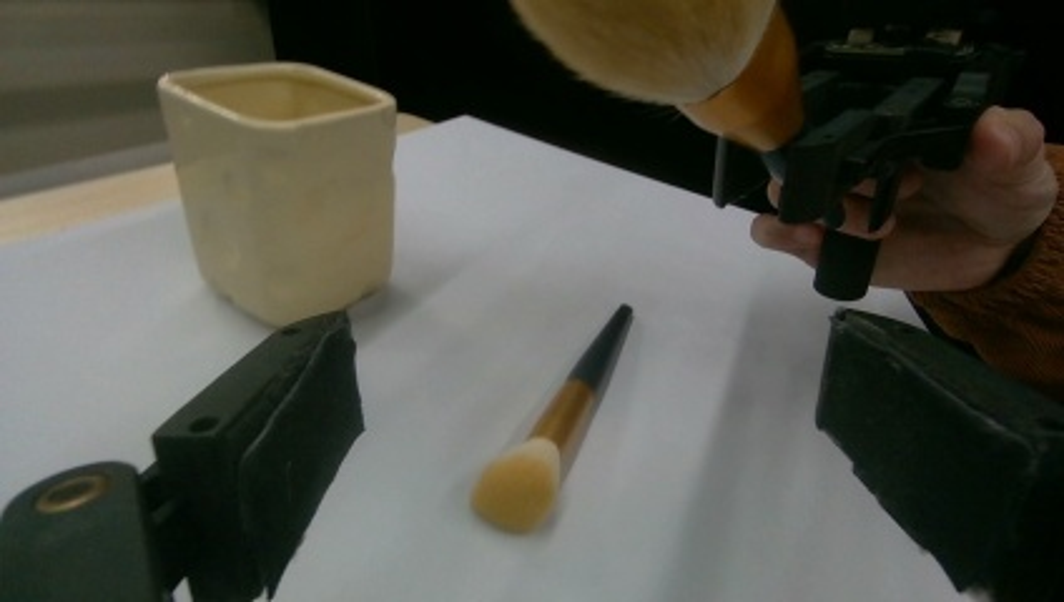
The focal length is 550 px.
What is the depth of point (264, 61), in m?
1.55
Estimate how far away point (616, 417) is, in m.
0.27
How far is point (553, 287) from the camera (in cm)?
35.3
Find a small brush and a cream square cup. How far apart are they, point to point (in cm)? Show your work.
Small brush: pixel (515, 492), depth ~ 19.9 cm
Cream square cup: pixel (279, 126), depth ~ 21.5 cm
Gap across the image ~ 16.8 cm
Depth gap = 21.5 - 19.9 = 1.6 cm
Total distance = sqrt(gap across the image**2 + depth gap**2) = sqrt(16.8**2 + 1.6**2) = 16.9 cm
